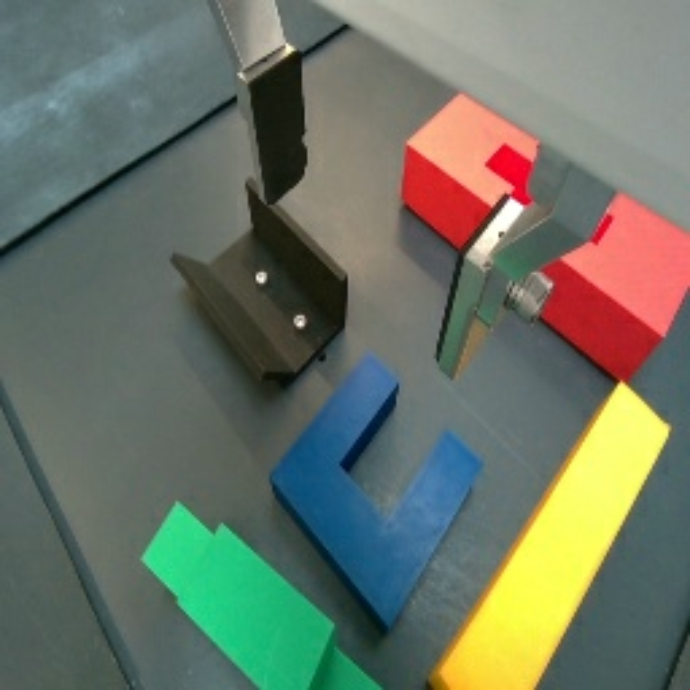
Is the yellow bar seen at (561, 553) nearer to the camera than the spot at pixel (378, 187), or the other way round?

the yellow bar seen at (561, 553)

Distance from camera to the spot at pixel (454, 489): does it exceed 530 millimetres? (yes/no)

no

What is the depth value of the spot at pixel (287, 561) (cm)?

27.5 centimetres

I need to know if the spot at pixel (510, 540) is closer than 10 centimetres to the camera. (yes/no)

no

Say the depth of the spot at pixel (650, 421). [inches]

11.0 inches

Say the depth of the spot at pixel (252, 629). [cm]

19.3 centimetres

